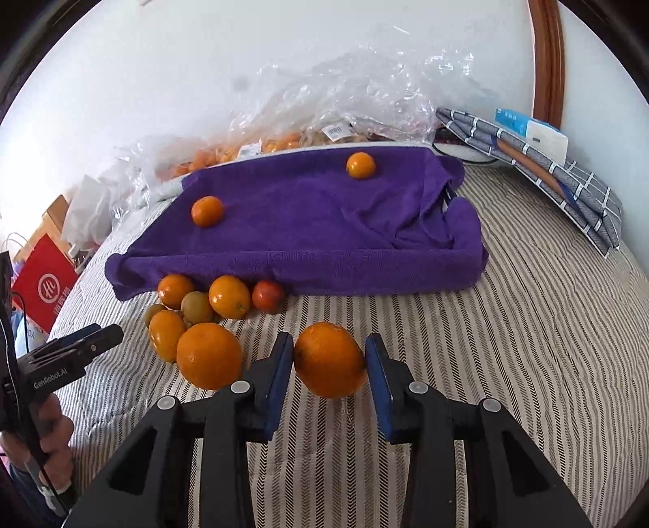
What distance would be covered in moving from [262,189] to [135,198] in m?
0.249

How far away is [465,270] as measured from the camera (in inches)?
5.73

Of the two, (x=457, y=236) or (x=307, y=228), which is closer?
(x=457, y=236)

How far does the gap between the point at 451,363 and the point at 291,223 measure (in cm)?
18.7

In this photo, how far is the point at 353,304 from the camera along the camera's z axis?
172 mm

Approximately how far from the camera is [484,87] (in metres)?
0.191

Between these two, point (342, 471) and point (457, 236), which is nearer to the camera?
point (342, 471)

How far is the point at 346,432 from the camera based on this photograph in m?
0.114

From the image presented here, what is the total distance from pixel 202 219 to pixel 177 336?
0.155 metres

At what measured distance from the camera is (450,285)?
0.507ft

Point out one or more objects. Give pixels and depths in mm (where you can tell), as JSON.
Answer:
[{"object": "box", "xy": [546, 141]}, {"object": "purple towel", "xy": [308, 219], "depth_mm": 242}, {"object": "red bag", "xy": [44, 280]}]

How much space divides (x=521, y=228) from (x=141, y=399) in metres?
0.374

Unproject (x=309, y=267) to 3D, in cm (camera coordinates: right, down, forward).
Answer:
(-1.3, -0.5, 16.2)

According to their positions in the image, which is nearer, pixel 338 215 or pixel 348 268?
pixel 348 268

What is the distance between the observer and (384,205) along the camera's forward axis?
0.235 meters

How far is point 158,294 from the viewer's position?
178 mm

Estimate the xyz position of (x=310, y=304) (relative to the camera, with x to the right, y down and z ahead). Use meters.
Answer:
(-0.013, 0.020, 0.178)

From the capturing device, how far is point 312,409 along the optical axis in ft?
0.412
